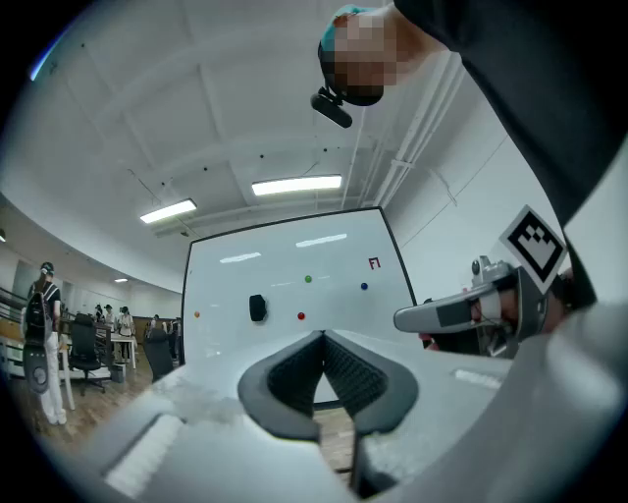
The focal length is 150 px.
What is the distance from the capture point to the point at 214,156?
198.7cm

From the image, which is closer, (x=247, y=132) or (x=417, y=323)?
(x=417, y=323)

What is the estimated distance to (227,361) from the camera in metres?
0.525

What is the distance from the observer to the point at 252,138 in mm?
1875

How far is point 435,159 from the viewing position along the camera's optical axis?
5.407 feet

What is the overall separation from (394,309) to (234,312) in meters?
0.732

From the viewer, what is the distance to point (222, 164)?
7.082ft

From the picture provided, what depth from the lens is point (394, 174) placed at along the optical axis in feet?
6.824

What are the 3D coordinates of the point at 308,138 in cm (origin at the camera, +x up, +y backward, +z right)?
(185.8, -202.5, -9.9)

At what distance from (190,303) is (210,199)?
3059mm

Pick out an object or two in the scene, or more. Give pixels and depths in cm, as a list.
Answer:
- small black eraser (258, 307): 59.3 cm
- white whiteboard (293, 264): 69.5 cm

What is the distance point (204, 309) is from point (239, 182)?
2738 millimetres

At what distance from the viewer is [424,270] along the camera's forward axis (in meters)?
2.234

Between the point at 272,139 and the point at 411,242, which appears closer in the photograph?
the point at 272,139

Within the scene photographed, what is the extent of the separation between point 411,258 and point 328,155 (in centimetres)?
247.2

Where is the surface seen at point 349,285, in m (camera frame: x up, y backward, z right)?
(-0.143, -0.639, 0.156)

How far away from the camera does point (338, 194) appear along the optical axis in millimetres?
3110

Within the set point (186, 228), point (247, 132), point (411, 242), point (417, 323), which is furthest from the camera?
point (186, 228)
